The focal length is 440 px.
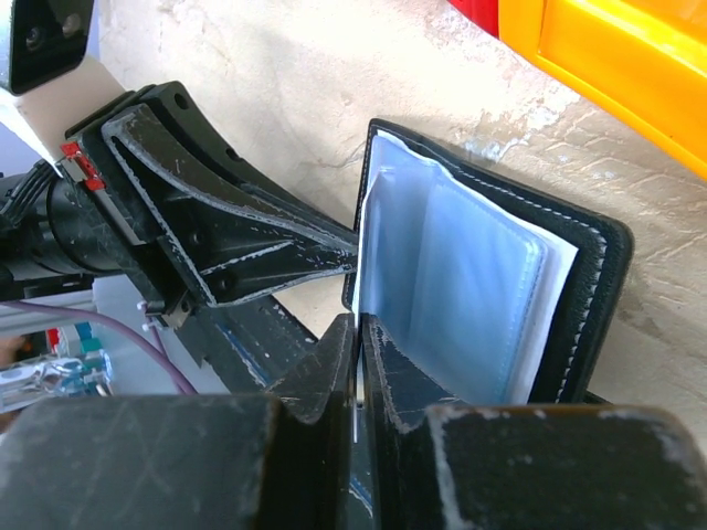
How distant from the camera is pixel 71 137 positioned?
6.40 inches

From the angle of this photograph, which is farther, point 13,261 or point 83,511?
point 13,261

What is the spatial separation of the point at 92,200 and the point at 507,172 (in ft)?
0.542

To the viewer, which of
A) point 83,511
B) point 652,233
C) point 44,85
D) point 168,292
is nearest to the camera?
point 83,511

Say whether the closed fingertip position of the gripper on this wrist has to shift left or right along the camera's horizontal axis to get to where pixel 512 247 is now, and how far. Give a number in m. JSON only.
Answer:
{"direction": "right", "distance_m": 0.053}

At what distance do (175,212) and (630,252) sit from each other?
178 millimetres

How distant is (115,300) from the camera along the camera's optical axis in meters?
0.608

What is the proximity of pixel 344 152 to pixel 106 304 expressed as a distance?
0.568m

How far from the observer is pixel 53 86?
0.544ft

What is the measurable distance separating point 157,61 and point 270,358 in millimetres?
295

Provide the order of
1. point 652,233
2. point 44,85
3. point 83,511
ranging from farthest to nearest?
point 44,85, point 652,233, point 83,511

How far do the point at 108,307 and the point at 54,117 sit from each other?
55.1 centimetres

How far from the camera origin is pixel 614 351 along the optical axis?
0.485 ft

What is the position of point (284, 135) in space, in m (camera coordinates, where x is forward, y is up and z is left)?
(0.268, 0.085, 0.048)

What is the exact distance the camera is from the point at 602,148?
0.464ft

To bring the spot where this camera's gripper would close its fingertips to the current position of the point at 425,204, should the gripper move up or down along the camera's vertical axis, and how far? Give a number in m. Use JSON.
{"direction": "up", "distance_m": 0.045}

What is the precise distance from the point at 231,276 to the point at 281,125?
10.7 centimetres

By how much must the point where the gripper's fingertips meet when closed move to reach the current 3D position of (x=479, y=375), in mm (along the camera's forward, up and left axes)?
(16, -22, -46)

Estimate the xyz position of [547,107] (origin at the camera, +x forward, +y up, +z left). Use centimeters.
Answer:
(15.2, 5.8, -6.5)

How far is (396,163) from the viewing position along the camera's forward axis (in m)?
0.189

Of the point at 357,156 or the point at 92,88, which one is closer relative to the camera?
the point at 92,88

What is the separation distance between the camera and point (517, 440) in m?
0.032

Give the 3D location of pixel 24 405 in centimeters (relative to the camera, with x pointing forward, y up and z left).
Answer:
(60.3, -18.8, 47.4)

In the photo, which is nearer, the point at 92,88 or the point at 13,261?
the point at 92,88

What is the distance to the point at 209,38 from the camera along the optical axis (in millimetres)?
320

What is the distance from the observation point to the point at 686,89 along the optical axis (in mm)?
91

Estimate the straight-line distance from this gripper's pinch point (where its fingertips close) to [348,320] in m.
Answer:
0.016
